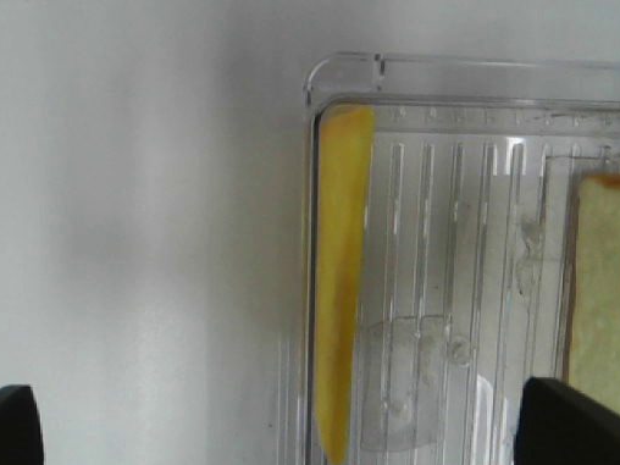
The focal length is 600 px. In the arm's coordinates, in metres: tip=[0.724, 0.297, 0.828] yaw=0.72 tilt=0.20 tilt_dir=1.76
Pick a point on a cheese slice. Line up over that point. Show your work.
Cheese slice: at (348, 128)
Spot straight below the gripper: (246, 303)
Error right in the image ≈ 0.019 m
Error up in the image ≈ 0.059 m
Image right, in the arm's axes = (cos(yaw), sin(yaw)) = (cos(0.72), sin(0.72)) = (0.752, 0.659)
Image up, in the arm's axes = (-sin(yaw), cos(yaw)) = (-0.659, 0.752)
Move = error right * image right + error up * image up = 0.019 * (0.752, 0.659) + 0.059 * (-0.659, 0.752) = (-0.025, 0.057) m
Goal = tip + move = (0.724, 0.297) + (-0.025, 0.057) = (0.699, 0.354) m
Length of the move = sqrt((-0.025)^2 + 0.057^2) = 0.062 m
Already lined up (within 0.02 m)? 0.062 >= 0.02, so no
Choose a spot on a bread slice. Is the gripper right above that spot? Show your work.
Bread slice: at (619, 365)
Spot straight below the gripper: (246, 303)
Error right in the image ≈ 0.121 m
Error up in the image ≈ -0.013 m
Image right, in the arm's axes = (cos(yaw), sin(yaw)) = (cos(0.72), sin(0.72)) = (0.752, 0.659)
Image up, in the arm's axes = (-sin(yaw), cos(yaw)) = (-0.659, 0.752)
Move = error right * image right + error up * image up = 0.121 * (0.752, 0.659) + (-0.013) * (-0.659, 0.752) = (0.100, 0.070) m
Goal = tip + move = (0.724, 0.297) + (0.100, 0.070) = (0.824, 0.367) m
Length of the move = sqrt(0.100^2 + 0.070^2) = 0.122 m
Lined up (within 0.02 m)? 0.122 >= 0.02, so no
